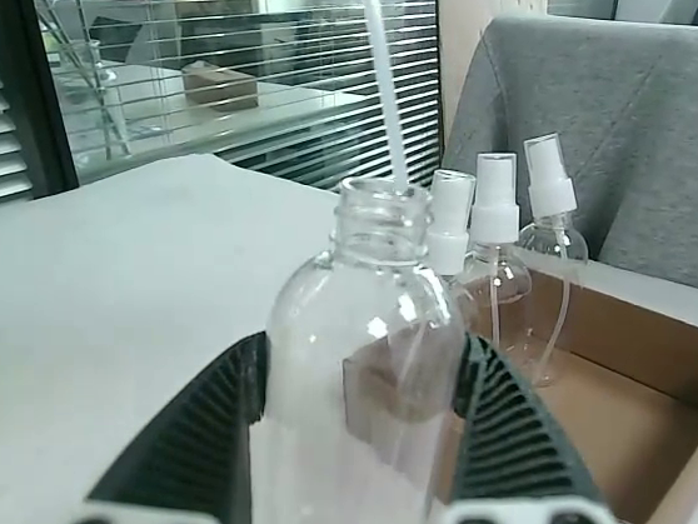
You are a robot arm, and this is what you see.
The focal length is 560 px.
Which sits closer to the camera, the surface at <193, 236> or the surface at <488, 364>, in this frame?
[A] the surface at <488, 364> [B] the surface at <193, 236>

[A]

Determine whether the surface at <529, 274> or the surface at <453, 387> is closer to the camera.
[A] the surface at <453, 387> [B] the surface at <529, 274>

[A]

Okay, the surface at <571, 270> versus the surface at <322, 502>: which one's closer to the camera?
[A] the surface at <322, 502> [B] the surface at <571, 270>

[A]

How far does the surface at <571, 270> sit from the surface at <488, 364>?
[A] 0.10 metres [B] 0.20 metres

[B]

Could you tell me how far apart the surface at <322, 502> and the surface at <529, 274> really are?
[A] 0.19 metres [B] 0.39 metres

[A]

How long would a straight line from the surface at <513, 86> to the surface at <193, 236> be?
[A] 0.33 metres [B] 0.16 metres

[A]

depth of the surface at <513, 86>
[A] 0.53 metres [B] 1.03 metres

[A]

